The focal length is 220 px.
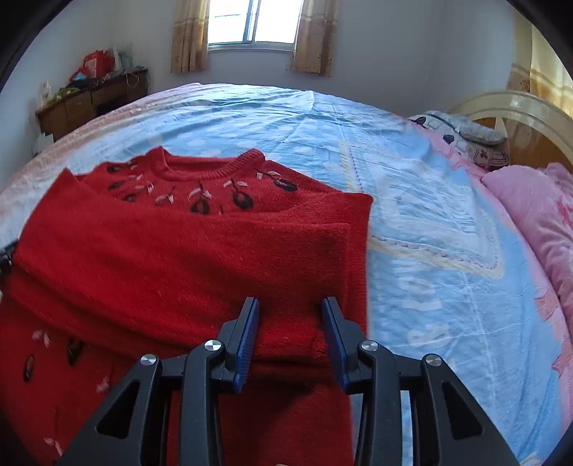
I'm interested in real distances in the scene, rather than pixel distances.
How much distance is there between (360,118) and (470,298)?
0.631 meters

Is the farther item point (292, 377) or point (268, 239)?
point (268, 239)

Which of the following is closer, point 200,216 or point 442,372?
point 442,372

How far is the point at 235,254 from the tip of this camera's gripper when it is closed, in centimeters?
4.6

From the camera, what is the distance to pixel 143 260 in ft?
0.403

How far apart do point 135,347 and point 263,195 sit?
166 millimetres

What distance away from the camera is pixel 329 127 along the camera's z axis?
43.3 cm

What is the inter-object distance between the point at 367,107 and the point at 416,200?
93.1cm

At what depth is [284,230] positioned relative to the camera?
0.144 m

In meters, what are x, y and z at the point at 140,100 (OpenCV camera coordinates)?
(-0.701, -0.694, 0.691)

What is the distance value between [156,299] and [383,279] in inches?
6.32

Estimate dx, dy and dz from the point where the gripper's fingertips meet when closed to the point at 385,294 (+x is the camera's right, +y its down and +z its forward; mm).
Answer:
(72, 0, 23)

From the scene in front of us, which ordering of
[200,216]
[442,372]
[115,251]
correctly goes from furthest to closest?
[200,216]
[115,251]
[442,372]

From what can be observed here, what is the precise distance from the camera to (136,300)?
10.3cm

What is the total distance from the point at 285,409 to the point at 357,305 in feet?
0.226

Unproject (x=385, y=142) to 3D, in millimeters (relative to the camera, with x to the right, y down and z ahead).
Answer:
(228, -245, 439)

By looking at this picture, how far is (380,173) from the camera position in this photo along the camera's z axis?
0.298 metres

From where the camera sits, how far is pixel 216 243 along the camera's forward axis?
139mm

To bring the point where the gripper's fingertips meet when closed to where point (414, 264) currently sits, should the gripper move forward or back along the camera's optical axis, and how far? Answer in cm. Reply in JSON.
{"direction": "forward", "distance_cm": 5.0}

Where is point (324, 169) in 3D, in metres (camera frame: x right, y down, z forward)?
(0.046, -0.099, 0.271)

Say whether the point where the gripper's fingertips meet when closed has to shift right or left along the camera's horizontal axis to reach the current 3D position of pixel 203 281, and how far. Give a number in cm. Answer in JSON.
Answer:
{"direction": "left", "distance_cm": 5.0}

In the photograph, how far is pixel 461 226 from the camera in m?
0.241

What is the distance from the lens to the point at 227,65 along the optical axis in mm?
1458

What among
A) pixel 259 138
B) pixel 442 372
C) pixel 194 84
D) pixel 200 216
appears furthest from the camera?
pixel 194 84

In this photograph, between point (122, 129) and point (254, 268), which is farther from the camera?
point (122, 129)

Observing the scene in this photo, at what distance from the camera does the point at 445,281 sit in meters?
0.169

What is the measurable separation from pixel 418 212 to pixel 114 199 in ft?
1.169
